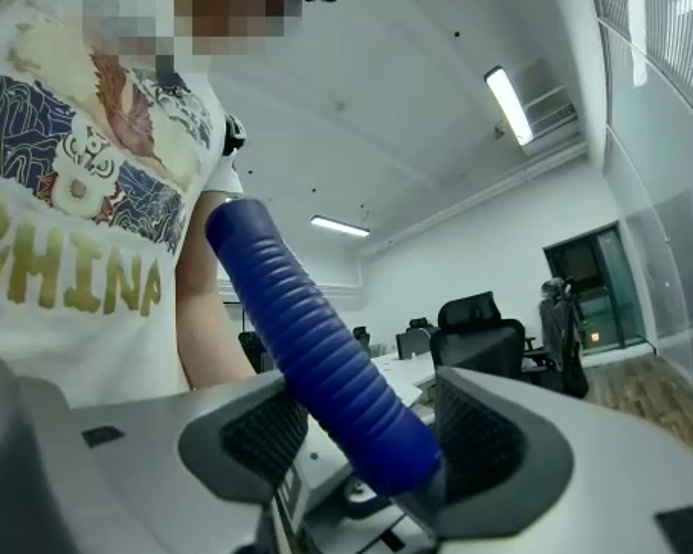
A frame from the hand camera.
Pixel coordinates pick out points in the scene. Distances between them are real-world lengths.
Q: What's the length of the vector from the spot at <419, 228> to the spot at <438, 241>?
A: As the crow flies, the spot at <419, 228> to the spot at <438, 241> is 0.51 m.
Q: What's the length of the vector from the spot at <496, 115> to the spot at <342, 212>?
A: As the crow flies, the spot at <496, 115> to the spot at <342, 212> is 3.06 m.
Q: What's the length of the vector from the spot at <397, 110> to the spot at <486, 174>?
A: As the crow flies, the spot at <397, 110> to the spot at <486, 174> is 2.03 m.
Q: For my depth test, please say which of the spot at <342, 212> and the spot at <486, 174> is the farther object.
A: Comparing how far the spot at <342, 212> and the spot at <486, 174> are from the camera, the farther is the spot at <342, 212>.
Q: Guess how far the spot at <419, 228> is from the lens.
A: Along the camera's viewing axis, the spot at <419, 228> is 4.44 m out.
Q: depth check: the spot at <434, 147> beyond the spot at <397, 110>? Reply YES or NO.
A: YES
